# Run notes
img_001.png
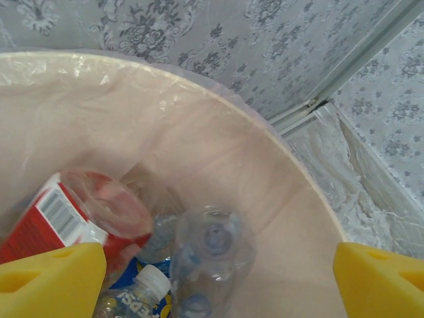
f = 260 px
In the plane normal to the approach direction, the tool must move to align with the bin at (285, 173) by 4 centimeters to the right and 0 centimeters up.
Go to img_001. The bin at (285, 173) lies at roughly 15 centimeters from the camera.
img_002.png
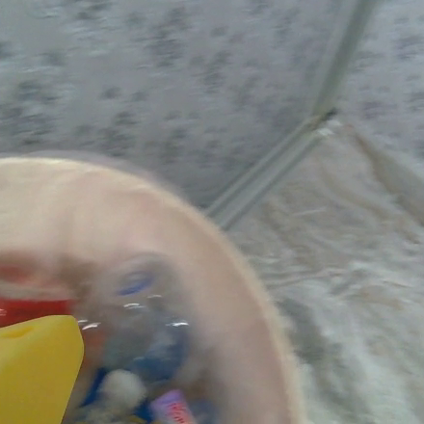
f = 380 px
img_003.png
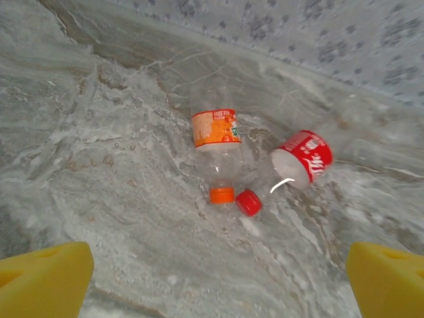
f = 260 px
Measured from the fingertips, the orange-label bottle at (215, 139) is 22 centimeters away.
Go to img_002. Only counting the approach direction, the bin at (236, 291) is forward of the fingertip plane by 9 centimeters.
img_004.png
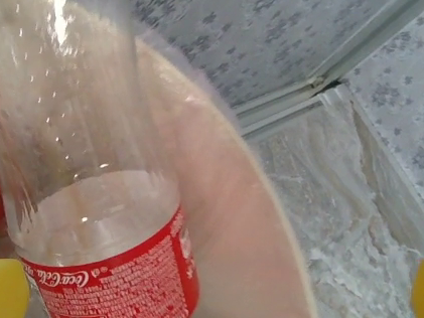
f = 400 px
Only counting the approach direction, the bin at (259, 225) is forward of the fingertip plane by 6 centimeters.
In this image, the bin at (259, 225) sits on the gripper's right.
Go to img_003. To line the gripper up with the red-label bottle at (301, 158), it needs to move 10 centimeters to the right.
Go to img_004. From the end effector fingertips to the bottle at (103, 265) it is 5 centimeters.
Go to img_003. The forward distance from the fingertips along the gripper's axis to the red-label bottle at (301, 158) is 21 centimeters.
